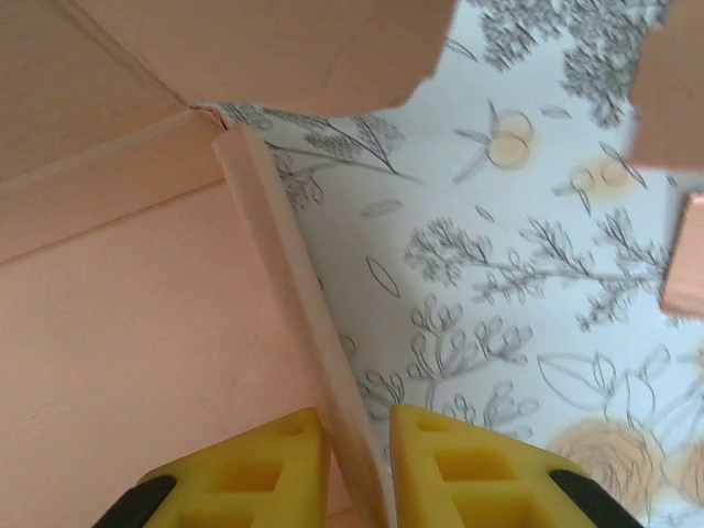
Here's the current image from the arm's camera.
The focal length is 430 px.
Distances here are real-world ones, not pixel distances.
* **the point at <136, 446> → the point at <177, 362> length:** 1.2 in
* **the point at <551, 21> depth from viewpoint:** 4.3 in
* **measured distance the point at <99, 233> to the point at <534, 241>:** 4.7 in
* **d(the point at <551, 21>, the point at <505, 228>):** 2.2 in
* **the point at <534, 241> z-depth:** 4.7 in
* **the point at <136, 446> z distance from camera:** 4.9 in
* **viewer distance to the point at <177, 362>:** 4.7 in
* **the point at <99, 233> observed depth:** 4.5 in
